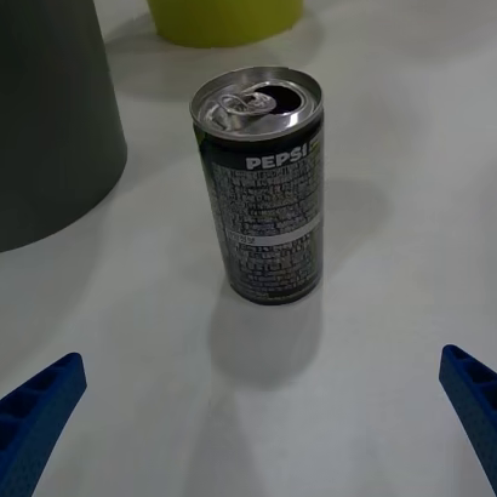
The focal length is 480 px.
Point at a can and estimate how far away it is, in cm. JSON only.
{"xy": [262, 149], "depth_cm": 17.2}
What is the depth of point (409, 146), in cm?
32.5
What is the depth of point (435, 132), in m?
0.332
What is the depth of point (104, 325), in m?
0.242
